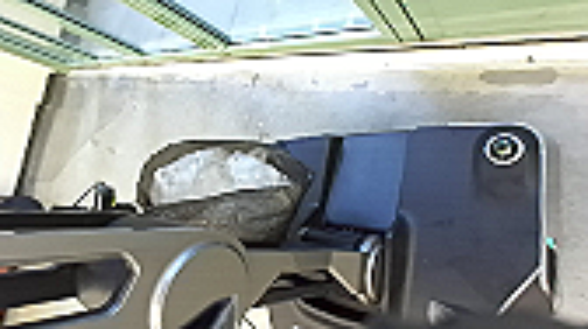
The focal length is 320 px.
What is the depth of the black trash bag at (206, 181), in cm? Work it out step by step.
Physical size: about 26.9 cm
Endpoints: (145, 166), (295, 203)
Apparent size = sqrt((295 - 145)^2 + (203 - 166)^2) = 154 px
Distance = focal length * physical size / apparent size = 320 * 26.9 / 154 = 55.9 cm
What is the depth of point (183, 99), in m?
1.717
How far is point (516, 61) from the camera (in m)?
0.755
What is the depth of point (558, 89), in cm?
69.7
